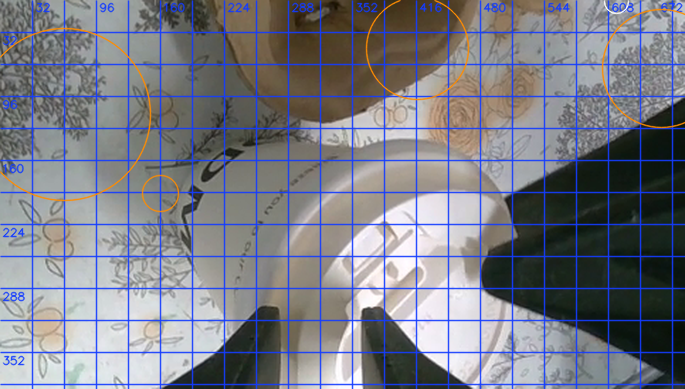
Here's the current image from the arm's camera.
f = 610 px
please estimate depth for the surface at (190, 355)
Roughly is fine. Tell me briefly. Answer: 10 inches from the camera.
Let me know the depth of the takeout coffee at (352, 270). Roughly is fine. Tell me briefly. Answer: Roughly 6 inches.
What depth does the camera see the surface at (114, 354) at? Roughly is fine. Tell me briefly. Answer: 10 inches or so.
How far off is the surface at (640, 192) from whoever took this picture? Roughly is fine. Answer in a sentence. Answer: Its depth is about 6 inches.
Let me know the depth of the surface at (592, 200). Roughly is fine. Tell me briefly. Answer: About 7 inches from the camera.
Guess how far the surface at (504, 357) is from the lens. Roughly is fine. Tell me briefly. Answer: About 15 inches.
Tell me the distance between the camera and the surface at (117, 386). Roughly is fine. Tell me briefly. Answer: Looks like 10 inches.
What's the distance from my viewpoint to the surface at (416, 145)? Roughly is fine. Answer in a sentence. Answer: The camera is 6 inches from the surface at (416, 145).
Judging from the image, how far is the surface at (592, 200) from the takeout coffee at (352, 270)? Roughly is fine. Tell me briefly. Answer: approx 3 inches
